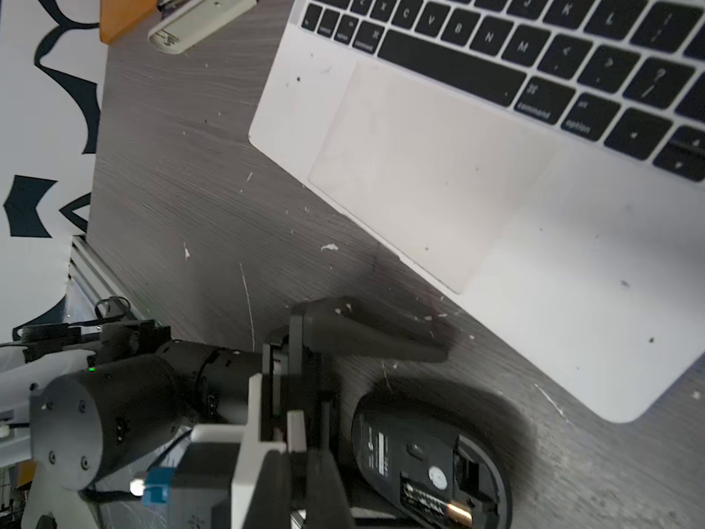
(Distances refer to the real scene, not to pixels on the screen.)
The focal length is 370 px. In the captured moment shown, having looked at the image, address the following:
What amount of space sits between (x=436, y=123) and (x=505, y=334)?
118 millimetres

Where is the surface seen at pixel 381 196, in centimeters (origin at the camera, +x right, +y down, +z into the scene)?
(1.7, -4.2, 25.0)

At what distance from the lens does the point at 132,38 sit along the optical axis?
480 millimetres

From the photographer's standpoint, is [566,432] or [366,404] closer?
[566,432]

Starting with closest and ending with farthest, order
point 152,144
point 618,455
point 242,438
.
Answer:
point 242,438
point 618,455
point 152,144

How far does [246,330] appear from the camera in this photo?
33.6cm

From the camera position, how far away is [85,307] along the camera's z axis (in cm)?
57.5

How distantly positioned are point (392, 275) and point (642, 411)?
13.2cm

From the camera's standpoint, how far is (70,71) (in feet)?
1.776

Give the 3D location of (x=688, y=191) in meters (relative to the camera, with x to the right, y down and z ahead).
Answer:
(0.133, -0.028, 0.168)

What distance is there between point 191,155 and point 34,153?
14.55 inches

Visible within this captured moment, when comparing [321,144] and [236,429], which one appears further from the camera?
[321,144]

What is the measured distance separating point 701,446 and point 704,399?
18mm

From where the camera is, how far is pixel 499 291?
208 mm

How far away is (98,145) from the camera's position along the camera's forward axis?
0.550m

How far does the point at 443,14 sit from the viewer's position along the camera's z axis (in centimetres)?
22.4

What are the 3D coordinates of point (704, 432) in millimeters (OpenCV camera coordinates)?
(138, 62, 169)

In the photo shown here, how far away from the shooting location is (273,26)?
0.314 metres

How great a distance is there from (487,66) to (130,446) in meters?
0.277

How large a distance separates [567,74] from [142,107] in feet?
1.580

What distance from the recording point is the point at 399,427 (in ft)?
0.725

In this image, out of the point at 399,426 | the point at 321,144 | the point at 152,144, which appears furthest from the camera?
the point at 152,144

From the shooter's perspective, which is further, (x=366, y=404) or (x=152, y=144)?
(x=152, y=144)
